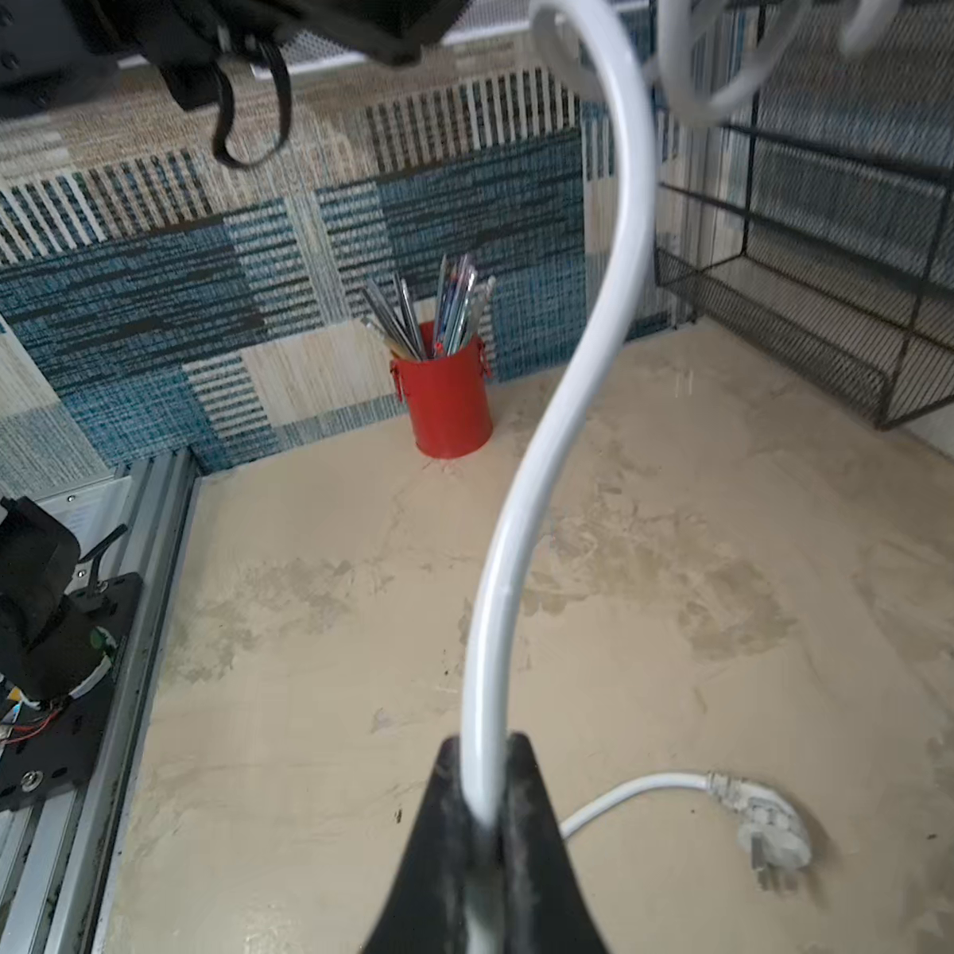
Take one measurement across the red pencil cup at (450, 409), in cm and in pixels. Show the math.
Actual span ≈ 10.9 cm
Opposite edges: (437, 358), (463, 455)
Apparent span = √((463 - 437)² + (455 - 358)²) = 100 px
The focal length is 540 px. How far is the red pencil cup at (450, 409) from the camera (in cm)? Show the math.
Distance = focal length · actual span / apparent span = 540 · 10.9 / 100 = 58.9 cm
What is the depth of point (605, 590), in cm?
43.8
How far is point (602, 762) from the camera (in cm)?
34.2
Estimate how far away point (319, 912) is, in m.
0.307
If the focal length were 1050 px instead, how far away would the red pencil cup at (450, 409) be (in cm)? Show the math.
Distance = focal length · actual span / apparent span = 1050 · 10.9 / 100 = 114.5 cm
